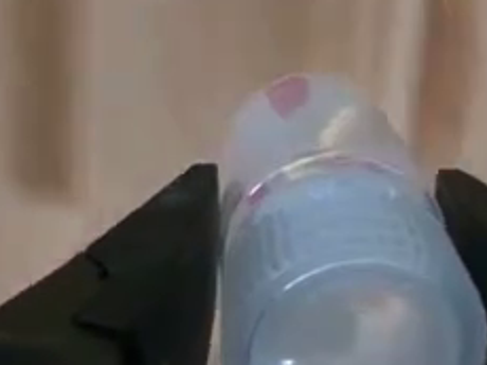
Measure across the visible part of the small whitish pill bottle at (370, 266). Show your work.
Physical span ≈ 2.9 cm
Edges: (223, 266), (462, 266)
Apparent span = 462 - 223 = 239 px
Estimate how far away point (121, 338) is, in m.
0.06
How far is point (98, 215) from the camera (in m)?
0.18
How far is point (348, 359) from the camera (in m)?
0.08
